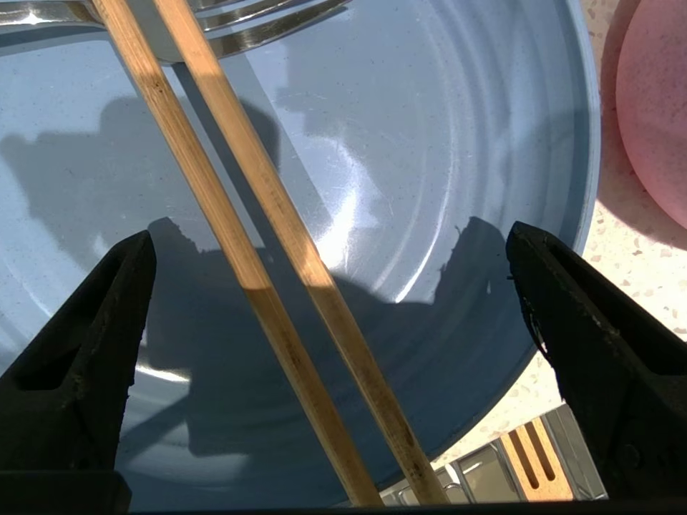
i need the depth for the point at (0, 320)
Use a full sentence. The point at (0, 320) appears at a camera distance of 13 cm.
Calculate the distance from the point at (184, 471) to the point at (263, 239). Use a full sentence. The point at (263, 239) lies at a distance from the point at (184, 471) of about 7 cm.
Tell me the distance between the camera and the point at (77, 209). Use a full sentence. The scene depth at the point at (77, 209) is 14 cm.
